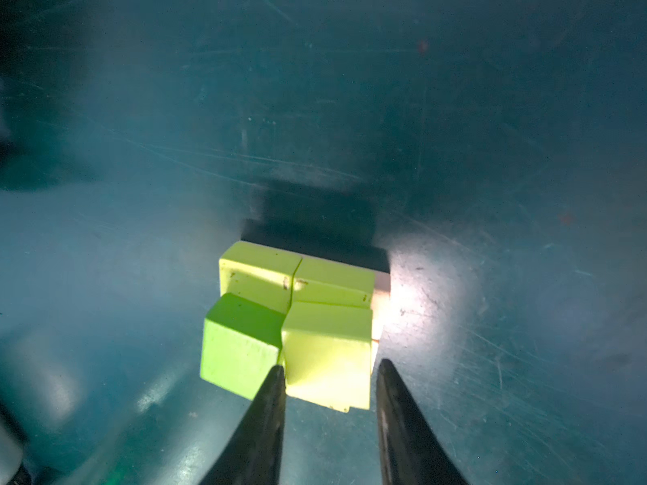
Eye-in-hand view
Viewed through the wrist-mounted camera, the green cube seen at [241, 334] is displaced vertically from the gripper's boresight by 1.2cm up.
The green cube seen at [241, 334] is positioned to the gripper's left.
